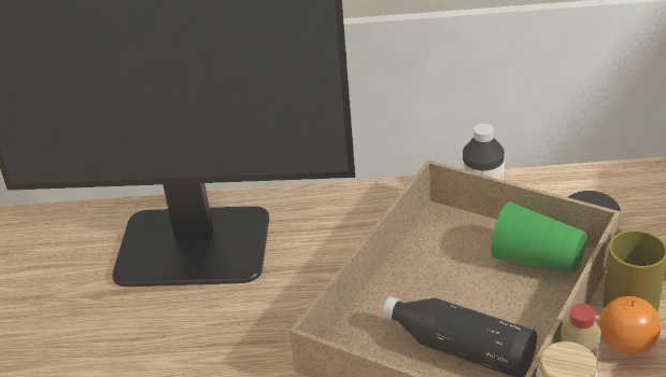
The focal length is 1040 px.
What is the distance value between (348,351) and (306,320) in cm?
8.4

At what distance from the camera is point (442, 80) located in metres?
1.760

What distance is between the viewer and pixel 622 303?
4.321 ft

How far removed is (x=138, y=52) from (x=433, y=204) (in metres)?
0.517

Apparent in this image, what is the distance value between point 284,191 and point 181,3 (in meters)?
0.437

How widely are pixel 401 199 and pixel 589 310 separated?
358 millimetres

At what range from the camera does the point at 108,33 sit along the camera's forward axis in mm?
1353

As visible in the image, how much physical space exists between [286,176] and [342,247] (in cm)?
14.9

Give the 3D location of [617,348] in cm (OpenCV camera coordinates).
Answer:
(36.0, 20.3, 131.4)

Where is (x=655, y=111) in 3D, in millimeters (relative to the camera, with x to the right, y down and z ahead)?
(564, -135, 1810)

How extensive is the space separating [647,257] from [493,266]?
21.6cm

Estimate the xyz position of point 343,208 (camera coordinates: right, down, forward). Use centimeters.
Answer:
(1.7, 3.1, 162.5)

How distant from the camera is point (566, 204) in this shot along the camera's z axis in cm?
148.5

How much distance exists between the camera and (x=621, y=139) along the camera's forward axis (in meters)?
1.844

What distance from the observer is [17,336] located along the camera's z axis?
4.766 ft

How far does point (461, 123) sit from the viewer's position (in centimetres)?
181.4

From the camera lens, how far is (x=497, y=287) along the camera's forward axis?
1454 mm

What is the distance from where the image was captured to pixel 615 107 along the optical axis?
70.94 inches
